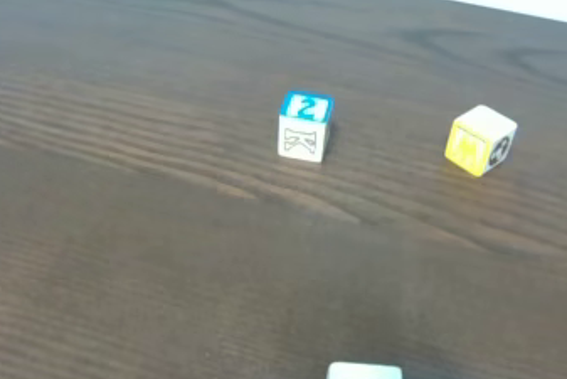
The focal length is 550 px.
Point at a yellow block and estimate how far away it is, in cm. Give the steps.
Location: (468, 149)
Edge pixels: (449, 138), (487, 163)
Size in the image = sqrt((487 - 449)**2 + (163 - 138)**2) = 45 px
Physical size ~ 2.9 cm
Distance = focal length * physical size / size in the image = 550 * 2.9 / 45 = 35.4 cm
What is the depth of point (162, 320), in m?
0.26
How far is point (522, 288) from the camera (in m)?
0.30
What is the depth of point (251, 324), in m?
0.26
